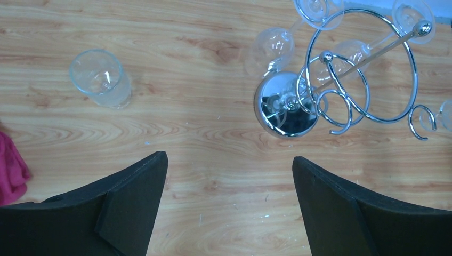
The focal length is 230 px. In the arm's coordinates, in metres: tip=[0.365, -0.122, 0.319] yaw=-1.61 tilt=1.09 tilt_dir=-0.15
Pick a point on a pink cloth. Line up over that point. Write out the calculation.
Pink cloth: pixel (14, 173)
Going straight down, the gripper lands at: (196, 171)
Gap right in the image ~ -0.287 m
Gap up in the image ~ -0.013 m
Image right, in the arm's axes = (cos(yaw), sin(yaw)) = (cos(-1.61), sin(-1.61)) = (-0.039, -0.999)
Image up, in the arm's axes = (-sin(yaw), cos(yaw)) = (0.999, -0.039)
Move = gap right * image right + gap up * image up = -0.287 * (-0.039, -0.999) + (-0.013) * (0.999, -0.039) = (-0.002, 0.287) m
Goal = tip + move = (0.365, -0.122) + (-0.002, 0.287) = (0.363, 0.165) m
Length of the move = sqrt((-0.002)**2 + 0.287**2) = 0.287 m
Lined up to begin with (within 0.02 m)? 0.287 >= 0.02, so no
